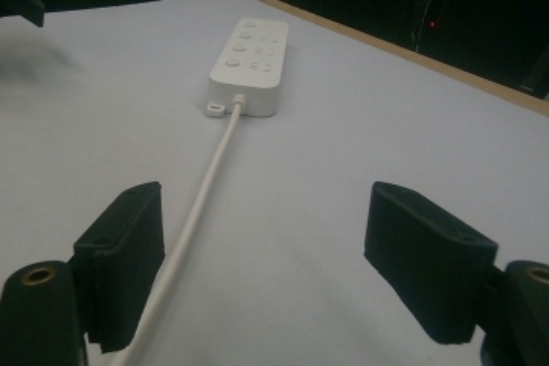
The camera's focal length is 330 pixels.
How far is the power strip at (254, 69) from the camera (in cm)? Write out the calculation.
True span ≈ 6.4 cm
Opposite edges: (215, 64), (280, 73)
Apparent span = √((280 − 215)² + (73 − 64)²) = 66 px
Distance = focal length × true span / apparent span = 330 × 6.4 / 66 = 32.0 cm
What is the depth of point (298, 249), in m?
0.203
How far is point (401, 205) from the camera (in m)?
0.088
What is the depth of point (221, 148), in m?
0.250
